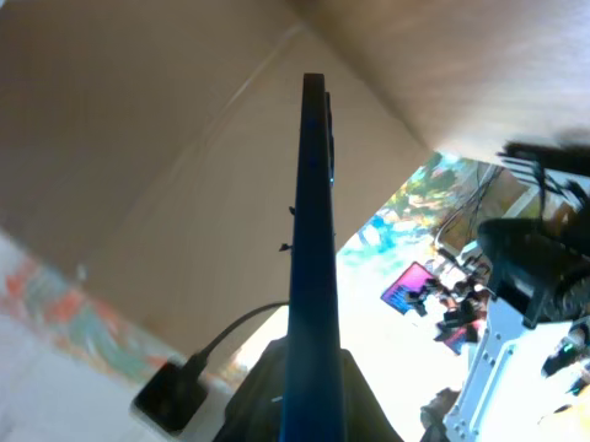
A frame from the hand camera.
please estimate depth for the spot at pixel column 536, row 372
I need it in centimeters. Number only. 40.0
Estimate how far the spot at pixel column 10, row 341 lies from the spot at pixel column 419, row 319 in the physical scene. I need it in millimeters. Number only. 2269
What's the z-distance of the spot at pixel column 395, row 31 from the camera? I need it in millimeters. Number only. 516
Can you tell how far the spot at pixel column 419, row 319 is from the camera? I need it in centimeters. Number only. 243.4
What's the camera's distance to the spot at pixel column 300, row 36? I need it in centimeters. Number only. 75.2
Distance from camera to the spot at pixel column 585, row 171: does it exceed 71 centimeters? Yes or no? No.
